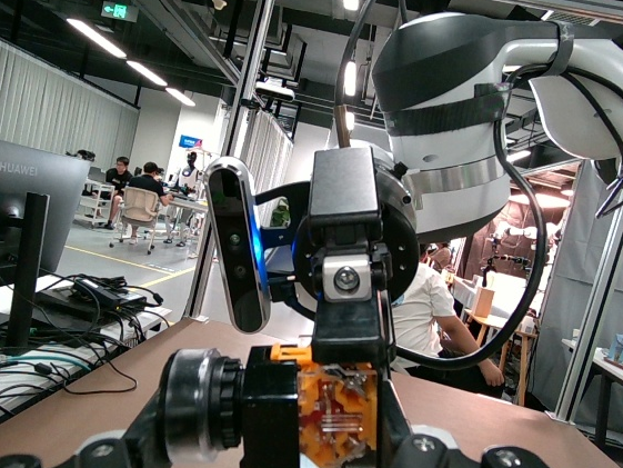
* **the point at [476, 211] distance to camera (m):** 0.35
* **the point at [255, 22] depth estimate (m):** 1.30
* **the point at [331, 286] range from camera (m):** 0.16
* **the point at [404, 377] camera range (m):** 1.36
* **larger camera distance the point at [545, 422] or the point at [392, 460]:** point at [545, 422]
